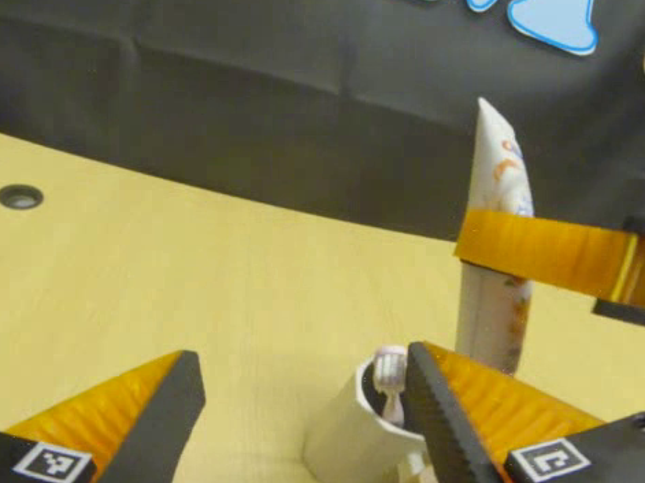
Find out if pixel (x=226, y=446) is farther than 200 millimetres from the camera
Write 1 for yes and 0 for no. -> 1
Report the depth value at pixel (x=3, y=0). Use mm. Reply in plain English. -> Measured from the camera, pixel (x=3, y=0) is 434 millimetres away.
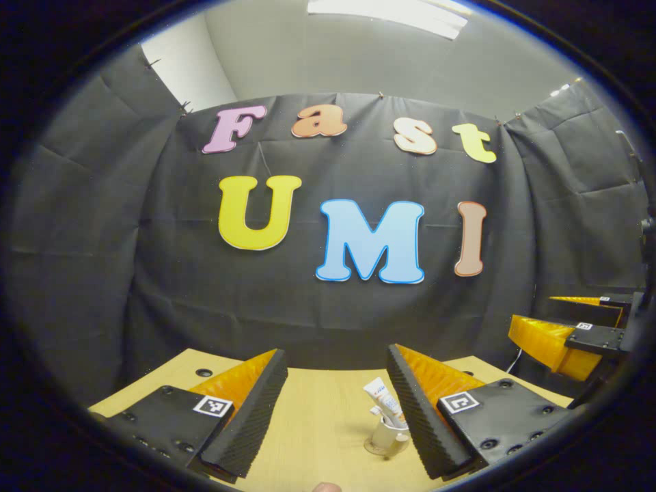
Find out if pixel (x=344, y=238) is farther than 2000 millimetres from the camera
Write 1 for yes and 0 for no. -> 0
Report the depth value at pixel (x=281, y=134). Use mm. Reply in plain English. -> Measured from the camera, pixel (x=281, y=134) is 752 millimetres away.
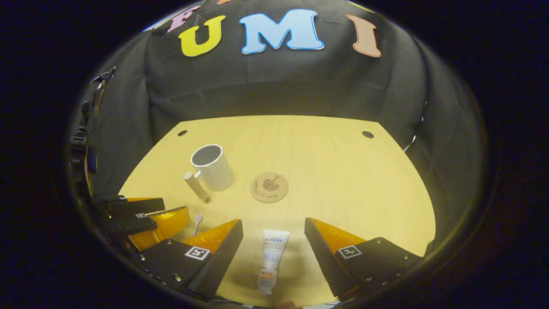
Find out if the coaster at (x=269, y=187) is farther than 180 millimetres from the camera
Write 1 for yes and 0 for no. -> 1
Report the depth value at the white toothpaste tube at (x=270, y=259). Use mm. Reply in plain English. -> Measured from the camera, the white toothpaste tube at (x=270, y=259) is 174 millimetres away.
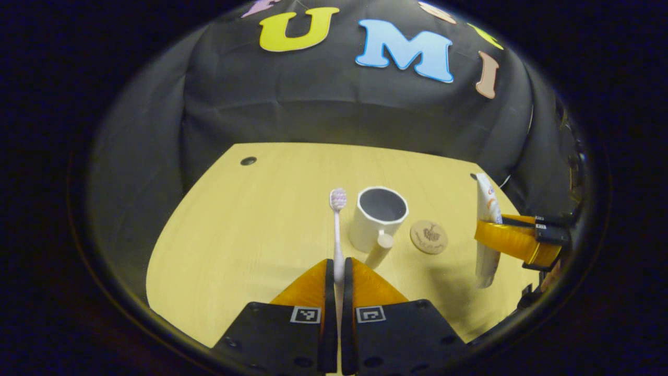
Find out if the counter at (x=235, y=235) is farther than 600 millimetres from the camera
Write 1 for yes and 0 for no. -> 0
Report the depth value at pixel (x=317, y=174). Use mm. Reply in plain English. -> Measured from the camera, pixel (x=317, y=174) is 457 millimetres away.
